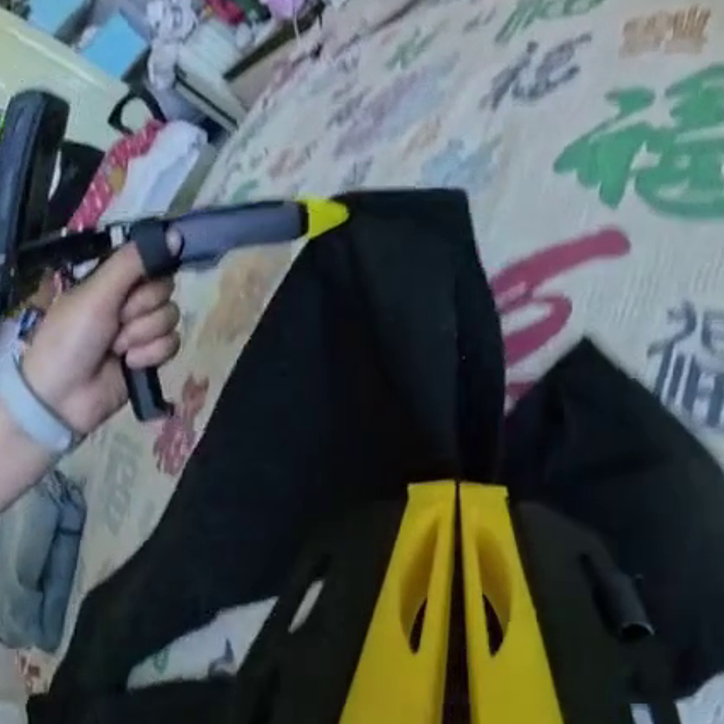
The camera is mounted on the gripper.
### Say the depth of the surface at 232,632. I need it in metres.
Roughly 0.290 m

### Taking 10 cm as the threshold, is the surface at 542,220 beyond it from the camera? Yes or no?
Yes

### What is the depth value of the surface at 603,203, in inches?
Roughly 9.8 in

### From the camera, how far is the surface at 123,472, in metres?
Roughly 0.571 m

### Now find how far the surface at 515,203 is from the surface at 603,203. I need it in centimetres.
Roughly 6.0 cm

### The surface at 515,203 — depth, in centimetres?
Roughly 29.4 cm

